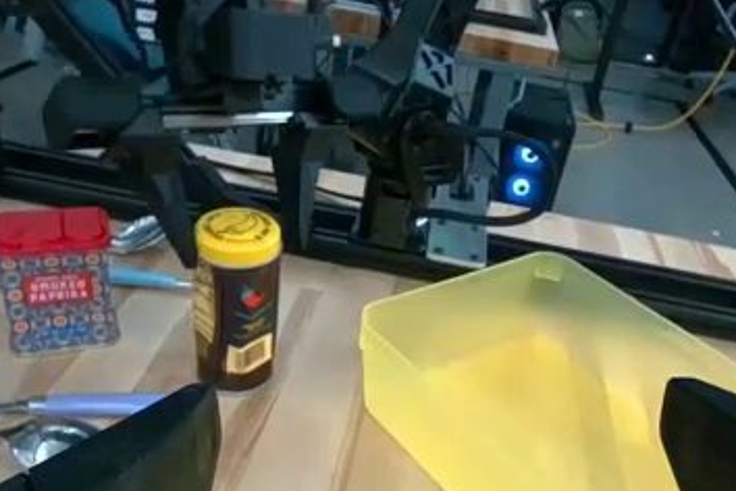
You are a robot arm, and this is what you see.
Prompt: How broad is the yellow-lidded jar? Roughly is fine. Say it as you would aloud.
Response: five centimetres

Prompt: How far is the lid seen at x=38, y=231 from where the picture was taken? Roughly is fine. Say it as you would aloud.
Response: forty centimetres

Prompt: how long the yellow-lidded jar is? Roughly is fine. Say it as you would aloud.
Response: eleven centimetres

Prompt: what is distance of the shallow yellow plastic tray to the camera
Roughly is fine. Say it as you would aloud.
Response: fifty centimetres

Prompt: camera to the yellow-lidded jar distance pls
Roughly is fine. Say it as you would aloud.
Response: thirty-seven centimetres

